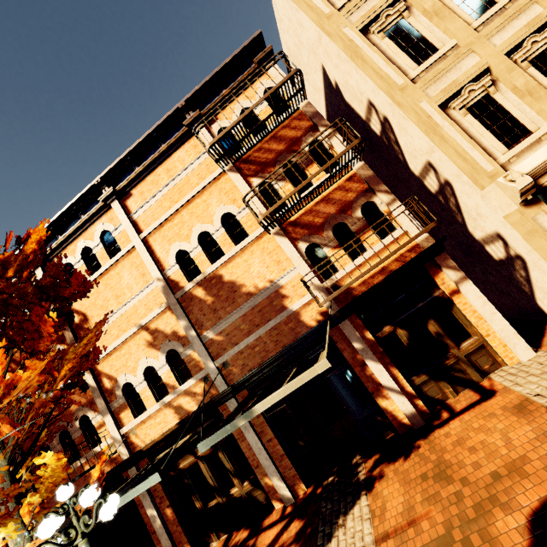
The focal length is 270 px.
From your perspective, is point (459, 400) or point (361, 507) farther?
point (459, 400)

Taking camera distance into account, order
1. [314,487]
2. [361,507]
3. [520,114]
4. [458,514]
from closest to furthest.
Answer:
[458,514] < [361,507] < [520,114] < [314,487]

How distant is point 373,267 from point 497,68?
5.38m

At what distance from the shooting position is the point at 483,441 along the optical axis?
5102mm

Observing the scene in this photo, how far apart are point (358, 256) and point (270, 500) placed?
7.38 meters

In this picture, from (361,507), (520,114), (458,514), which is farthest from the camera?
(520,114)

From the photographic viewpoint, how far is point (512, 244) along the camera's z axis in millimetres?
6992

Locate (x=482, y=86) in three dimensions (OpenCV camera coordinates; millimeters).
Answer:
(4916, -4393, 6434)

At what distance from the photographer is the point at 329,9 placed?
745 cm

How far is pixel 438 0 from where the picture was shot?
6949mm

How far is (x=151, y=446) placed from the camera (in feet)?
28.1

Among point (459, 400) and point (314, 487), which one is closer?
point (459, 400)

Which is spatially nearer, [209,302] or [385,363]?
[385,363]

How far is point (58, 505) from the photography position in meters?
4.79

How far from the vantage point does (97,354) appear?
24.3 feet

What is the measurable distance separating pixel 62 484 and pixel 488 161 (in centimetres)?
1041

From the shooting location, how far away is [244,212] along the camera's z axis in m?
8.62

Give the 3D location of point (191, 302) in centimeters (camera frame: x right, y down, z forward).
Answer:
(-265, 92, 878)

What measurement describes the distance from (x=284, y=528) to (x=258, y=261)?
22.2 feet

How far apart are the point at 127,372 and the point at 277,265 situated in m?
6.14

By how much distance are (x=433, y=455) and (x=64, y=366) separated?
26.9 feet

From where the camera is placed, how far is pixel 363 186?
25.7 ft

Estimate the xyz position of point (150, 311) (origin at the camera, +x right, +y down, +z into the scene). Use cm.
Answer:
(-408, 127, 910)
